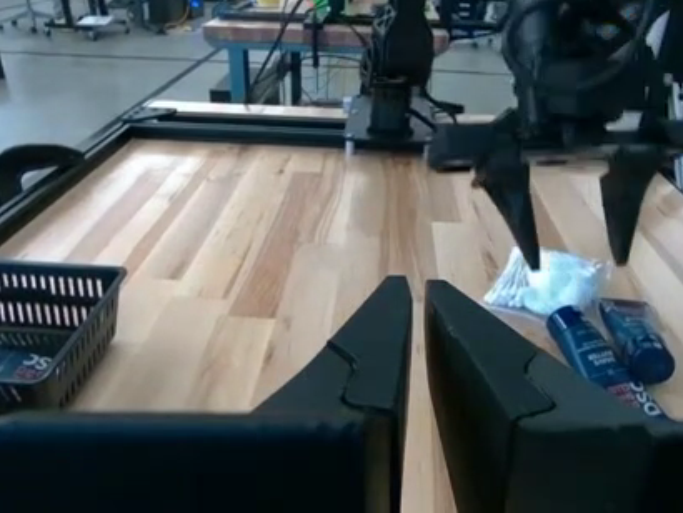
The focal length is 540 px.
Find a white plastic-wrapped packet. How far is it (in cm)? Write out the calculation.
Position in the image: (565, 285)
Edge pixels: (501, 275), (600, 292)
Size in pixels = sqrt((600 - 501)^2 + (292 - 275)^2) = 100 px
Real size ≈ 7.9 cm
Depth = focal length * real size / size in pixels = 540 * 7.9 / 100 = 42.7 cm
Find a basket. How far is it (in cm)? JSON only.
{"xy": [35, 307], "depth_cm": 38.9}
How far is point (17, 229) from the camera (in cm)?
52.8
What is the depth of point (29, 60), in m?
4.459
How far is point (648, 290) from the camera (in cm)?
47.3
